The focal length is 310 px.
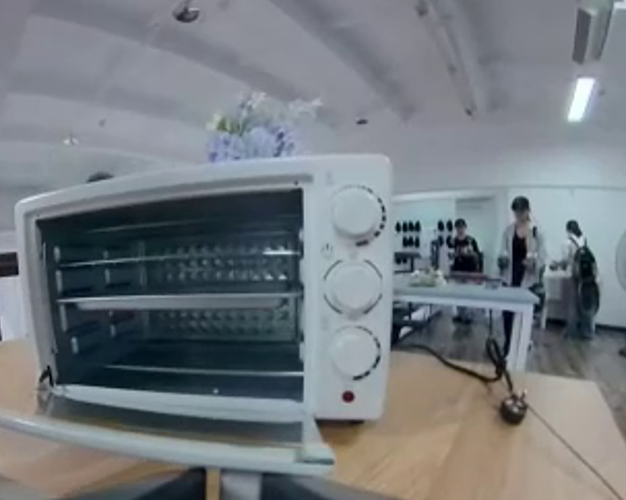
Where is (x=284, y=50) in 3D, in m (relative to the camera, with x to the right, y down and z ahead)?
(-0.291, -2.734, 4.054)

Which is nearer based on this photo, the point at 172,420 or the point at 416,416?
the point at 172,420

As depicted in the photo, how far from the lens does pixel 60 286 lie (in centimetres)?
31.2

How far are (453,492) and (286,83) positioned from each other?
5547 mm

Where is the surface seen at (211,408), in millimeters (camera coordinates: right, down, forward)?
(-102, 163, 281)

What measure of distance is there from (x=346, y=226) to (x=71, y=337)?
371mm

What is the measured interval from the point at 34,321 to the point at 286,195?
33.2 cm

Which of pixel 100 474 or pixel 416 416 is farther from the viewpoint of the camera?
pixel 416 416

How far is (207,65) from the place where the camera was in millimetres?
3945

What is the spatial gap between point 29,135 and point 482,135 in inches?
303.12

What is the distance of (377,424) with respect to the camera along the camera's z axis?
1.022 feet

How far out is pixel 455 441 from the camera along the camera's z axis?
0.28 m

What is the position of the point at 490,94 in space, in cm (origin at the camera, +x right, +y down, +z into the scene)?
(281.6, -249.5, 466.3)

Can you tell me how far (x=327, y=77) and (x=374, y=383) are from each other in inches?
209.44

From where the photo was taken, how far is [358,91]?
5218mm

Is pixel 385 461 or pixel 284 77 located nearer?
pixel 385 461

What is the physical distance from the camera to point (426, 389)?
415 millimetres

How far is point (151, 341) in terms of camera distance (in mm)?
496

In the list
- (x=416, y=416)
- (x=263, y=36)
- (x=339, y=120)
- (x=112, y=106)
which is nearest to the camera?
(x=416, y=416)

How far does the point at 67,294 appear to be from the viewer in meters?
0.32

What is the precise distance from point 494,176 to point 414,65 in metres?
2.32

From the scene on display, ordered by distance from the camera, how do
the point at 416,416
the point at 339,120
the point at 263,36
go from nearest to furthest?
the point at 416,416, the point at 263,36, the point at 339,120

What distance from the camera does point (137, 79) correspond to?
3916 millimetres
